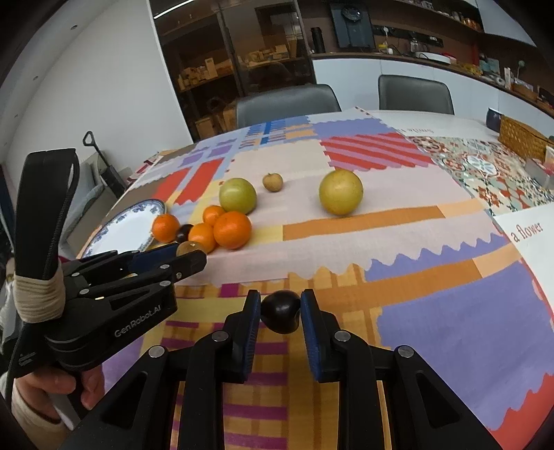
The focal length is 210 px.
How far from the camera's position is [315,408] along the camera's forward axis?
0.105 meters

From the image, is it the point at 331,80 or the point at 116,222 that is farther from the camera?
the point at 331,80

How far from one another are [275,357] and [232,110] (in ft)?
4.701

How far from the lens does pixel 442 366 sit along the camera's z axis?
98 mm

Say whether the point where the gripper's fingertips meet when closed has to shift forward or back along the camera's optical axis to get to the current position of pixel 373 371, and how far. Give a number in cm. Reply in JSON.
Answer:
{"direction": "back", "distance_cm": 7.6}

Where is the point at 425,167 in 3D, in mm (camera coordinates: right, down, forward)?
(235, -116, 275)

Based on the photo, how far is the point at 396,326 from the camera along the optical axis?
5.22 inches

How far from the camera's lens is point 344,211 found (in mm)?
215

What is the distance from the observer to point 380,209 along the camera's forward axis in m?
0.226

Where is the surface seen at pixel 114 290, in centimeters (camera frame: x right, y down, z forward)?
(-9.6, 3.0, 9.3)

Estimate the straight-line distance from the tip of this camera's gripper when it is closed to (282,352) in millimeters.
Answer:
47

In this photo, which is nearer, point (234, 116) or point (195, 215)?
point (195, 215)

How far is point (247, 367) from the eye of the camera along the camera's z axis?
6.7cm

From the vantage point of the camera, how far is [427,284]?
0.148m

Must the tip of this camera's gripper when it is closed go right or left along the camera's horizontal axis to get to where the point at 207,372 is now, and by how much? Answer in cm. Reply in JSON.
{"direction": "left", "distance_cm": 2.4}

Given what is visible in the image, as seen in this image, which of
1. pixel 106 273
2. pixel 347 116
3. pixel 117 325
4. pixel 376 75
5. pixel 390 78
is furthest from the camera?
pixel 376 75

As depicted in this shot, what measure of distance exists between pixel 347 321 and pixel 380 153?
0.308 meters

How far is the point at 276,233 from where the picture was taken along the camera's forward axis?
0.231 m

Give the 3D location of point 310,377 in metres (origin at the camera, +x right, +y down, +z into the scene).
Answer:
(0.020, 0.094, 0.122)

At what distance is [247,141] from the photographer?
512 mm

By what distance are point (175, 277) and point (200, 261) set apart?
0.105 ft

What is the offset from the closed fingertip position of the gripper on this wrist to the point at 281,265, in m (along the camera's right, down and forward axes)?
(0.000, -0.012, 0.069)

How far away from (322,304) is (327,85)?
0.769 meters

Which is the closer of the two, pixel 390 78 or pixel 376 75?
pixel 390 78

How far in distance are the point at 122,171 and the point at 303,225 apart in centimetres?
220.8

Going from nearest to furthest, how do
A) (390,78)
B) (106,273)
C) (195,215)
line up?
(106,273) < (195,215) < (390,78)

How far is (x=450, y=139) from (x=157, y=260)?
62.0cm
